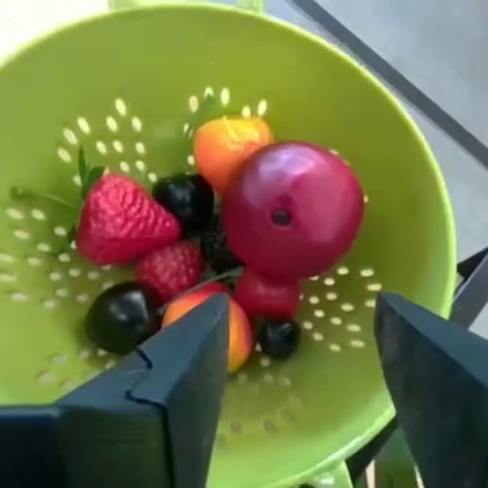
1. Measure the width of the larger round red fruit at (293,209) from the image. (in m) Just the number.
0.05
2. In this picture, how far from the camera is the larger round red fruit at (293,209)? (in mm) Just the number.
133
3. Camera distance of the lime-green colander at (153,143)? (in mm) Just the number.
172
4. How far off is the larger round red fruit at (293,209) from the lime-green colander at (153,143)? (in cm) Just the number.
7
